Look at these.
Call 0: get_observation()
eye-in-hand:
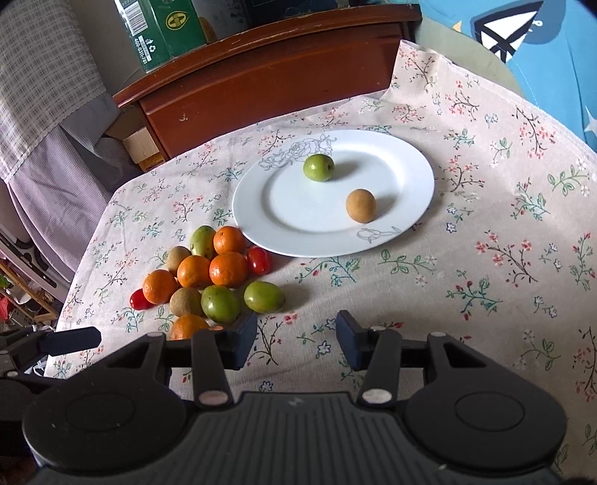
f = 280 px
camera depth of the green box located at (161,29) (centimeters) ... 26.0
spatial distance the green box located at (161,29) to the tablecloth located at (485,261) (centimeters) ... 46.5
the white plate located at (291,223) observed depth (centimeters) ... 25.1
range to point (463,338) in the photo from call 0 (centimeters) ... 14.5
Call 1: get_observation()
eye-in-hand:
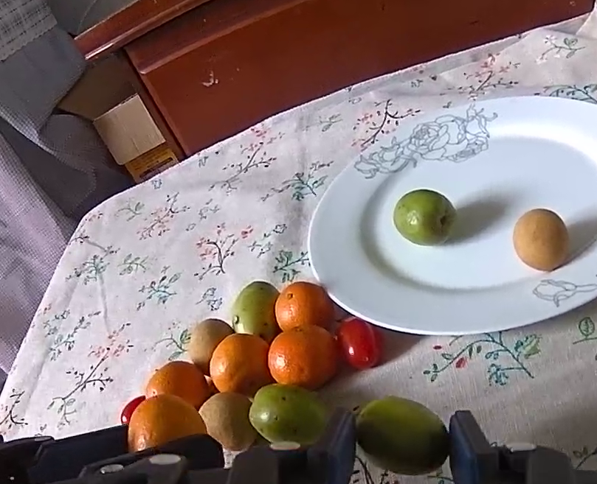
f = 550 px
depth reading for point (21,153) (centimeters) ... 59.6
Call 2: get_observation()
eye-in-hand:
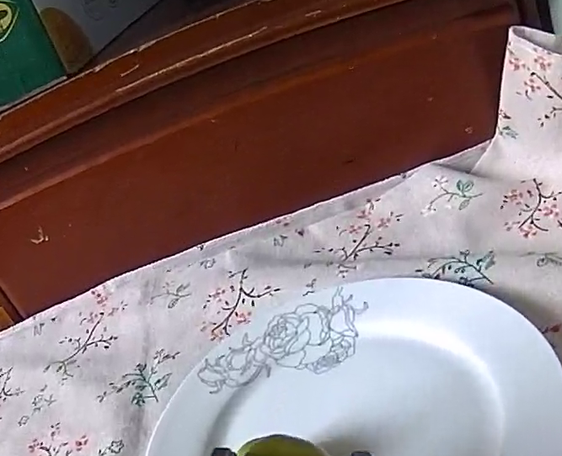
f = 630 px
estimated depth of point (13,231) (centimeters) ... 43.4
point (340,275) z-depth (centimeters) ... 36.7
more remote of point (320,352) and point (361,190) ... point (361,190)
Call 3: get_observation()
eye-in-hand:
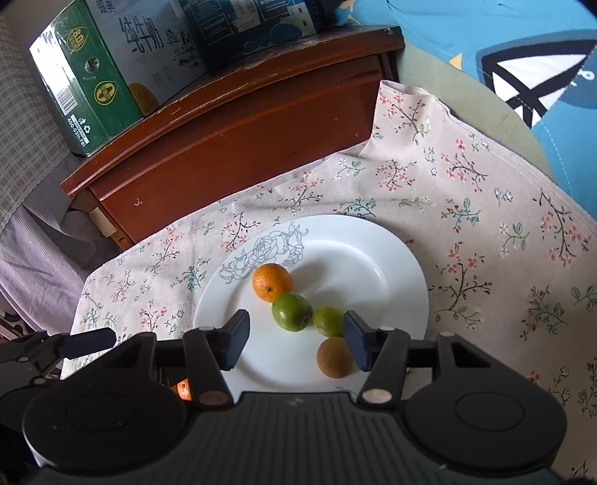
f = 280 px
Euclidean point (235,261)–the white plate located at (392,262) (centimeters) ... 15.3
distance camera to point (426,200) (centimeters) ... 25.8
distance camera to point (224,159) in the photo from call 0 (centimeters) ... 38.2
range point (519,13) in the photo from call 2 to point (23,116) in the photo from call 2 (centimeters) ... 32.2
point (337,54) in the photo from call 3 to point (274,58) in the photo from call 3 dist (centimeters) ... 6.7
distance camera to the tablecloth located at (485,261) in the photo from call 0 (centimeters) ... 17.5
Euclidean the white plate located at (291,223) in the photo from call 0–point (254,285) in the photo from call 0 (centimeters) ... 7.7
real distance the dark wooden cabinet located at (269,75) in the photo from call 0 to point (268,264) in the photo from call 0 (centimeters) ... 29.7
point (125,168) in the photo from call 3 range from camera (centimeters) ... 30.3
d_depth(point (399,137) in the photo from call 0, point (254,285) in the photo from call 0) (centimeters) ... 10.0
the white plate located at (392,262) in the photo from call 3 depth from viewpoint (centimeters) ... 22.0
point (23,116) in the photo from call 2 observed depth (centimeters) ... 37.4
